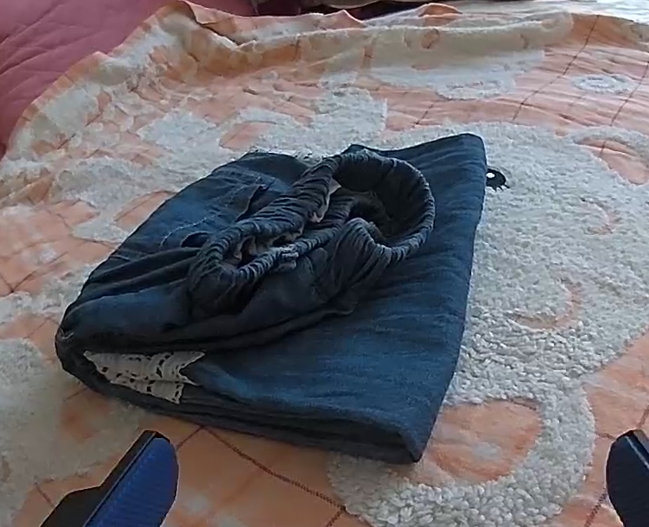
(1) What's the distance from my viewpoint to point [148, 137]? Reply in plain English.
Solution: Point [148, 137] appears at a camera distance of 0.55 m.
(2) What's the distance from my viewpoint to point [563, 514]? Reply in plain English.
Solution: Point [563, 514] appears at a camera distance of 0.16 m.
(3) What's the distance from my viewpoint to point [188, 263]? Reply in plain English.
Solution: Point [188, 263] appears at a camera distance of 0.24 m.
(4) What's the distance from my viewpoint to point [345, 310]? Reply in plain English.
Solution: Point [345, 310] appears at a camera distance of 0.25 m.
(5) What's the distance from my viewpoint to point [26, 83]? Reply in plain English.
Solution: Point [26, 83] appears at a camera distance of 0.58 m.
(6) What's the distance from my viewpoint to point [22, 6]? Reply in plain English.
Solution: Point [22, 6] appears at a camera distance of 0.62 m.
